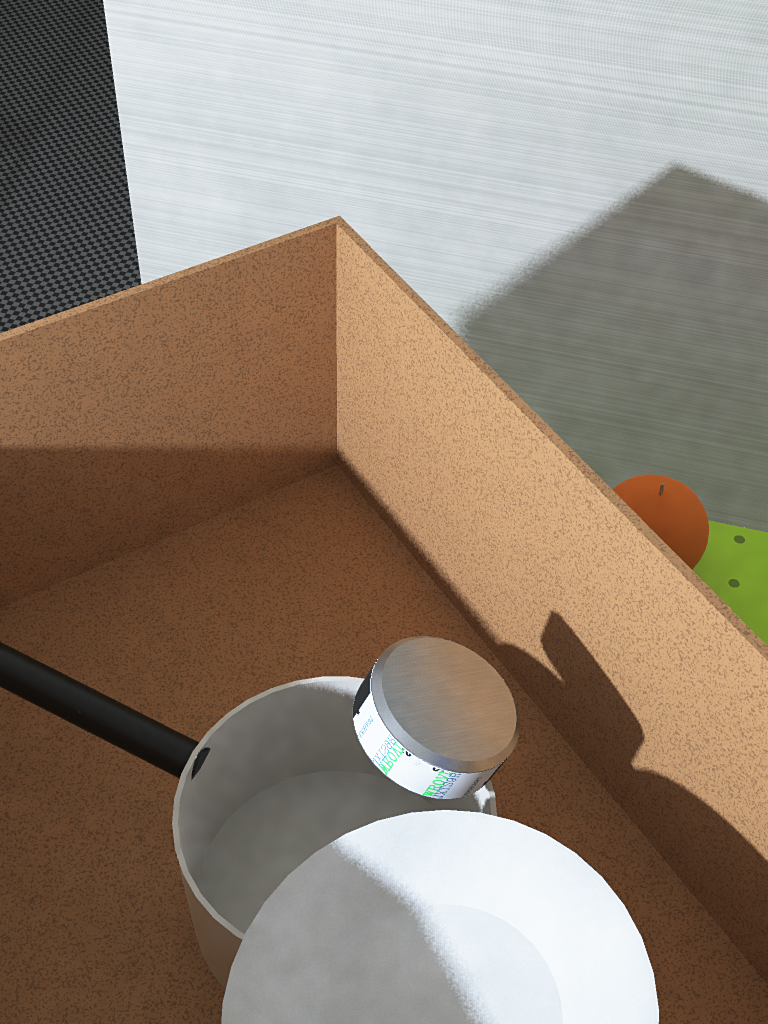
Which one's further back, point column 5, row 315 or point column 703, row 674?
A: point column 5, row 315 B: point column 703, row 674
A

Where along the depth axis is the can at column 435, row 717, counting from the camera?
A: 0.70 m B: 0.42 m
A

Which is the closer of the two, point column 52, row 237 or point column 251, row 682?
A: point column 251, row 682 B: point column 52, row 237
A

Compute the norm of the vector from the can at column 435, row 717 to point column 251, row 682.
A: 0.13 m B: 0.22 m
B

What is the direct line distance between point column 745, row 963 and point column 5, row 315?
A: 1.06 m B: 2.14 m C: 0.53 m D: 4.30 m
B

